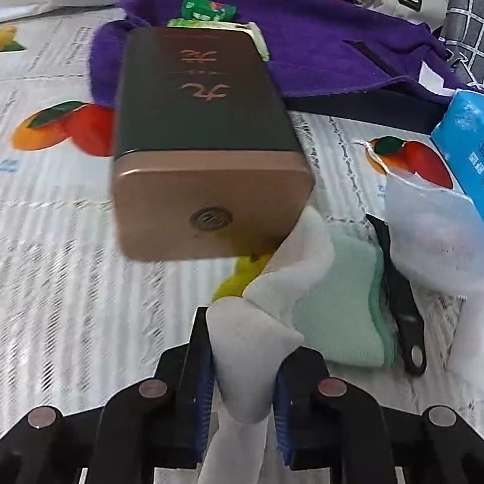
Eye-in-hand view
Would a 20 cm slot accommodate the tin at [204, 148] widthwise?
Yes.
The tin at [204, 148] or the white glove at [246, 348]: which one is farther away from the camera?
The tin.
